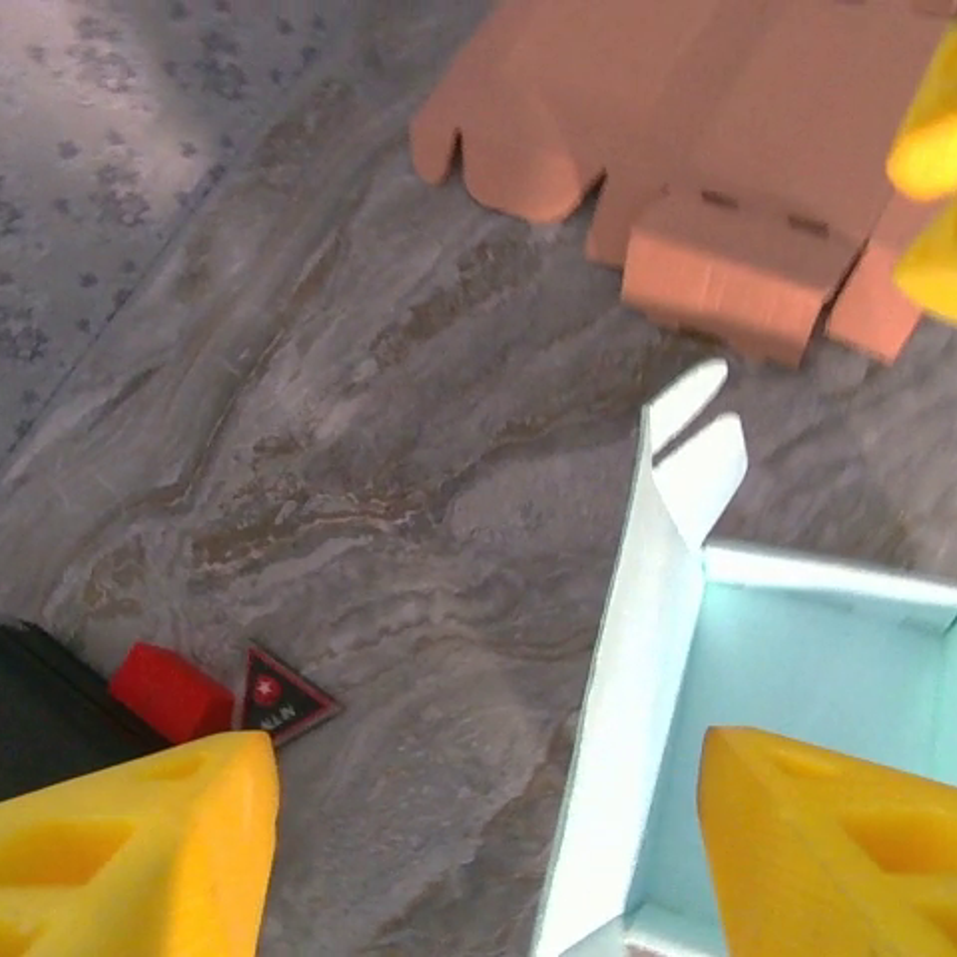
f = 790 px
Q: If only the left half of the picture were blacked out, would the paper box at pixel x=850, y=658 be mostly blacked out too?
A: no
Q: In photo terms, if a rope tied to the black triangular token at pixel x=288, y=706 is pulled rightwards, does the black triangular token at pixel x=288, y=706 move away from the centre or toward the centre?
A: toward the centre
